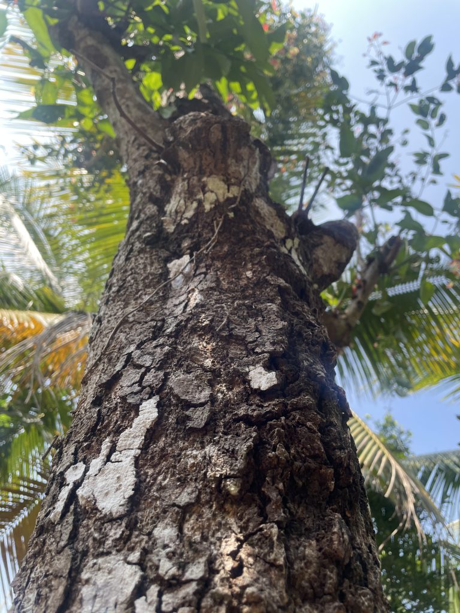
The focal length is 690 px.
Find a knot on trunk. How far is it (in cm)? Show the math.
Location: (216, 149)
Endpoints: (169, 134), (269, 166)
Apparent size = sqrt((269 - 169)^2 + (166 - 134)^2) = 105 px
Actual size: about 19.6 cm
Depth = focal length * actual size / apparent size = 690 * 19.6 / 105 = 128.8 cm
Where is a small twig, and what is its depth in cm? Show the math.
Location: (118, 102)
Endpoints: (73, 49), (159, 151)
Apparent size = sqrt((159 - 73)^2 + (151 - 49)^2) = 133 px
Actual size: about 26.0 cm
Depth = focal length * actual size / apparent size = 690 * 26.0 / 133 = 134.9 cm
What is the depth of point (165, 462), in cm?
89.5
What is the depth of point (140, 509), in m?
0.86
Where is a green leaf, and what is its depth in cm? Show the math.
Location: (48, 112)
Endpoints: (17, 116), (74, 111)
Apparent size = sqrt((74 - 17)^2 + (116 - 111)^2) = 57 px
Actual size: about 14.4 cm
Depth = focal length * actual size / apparent size = 690 * 14.4 / 57 = 174.3 cm
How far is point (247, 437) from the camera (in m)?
0.89
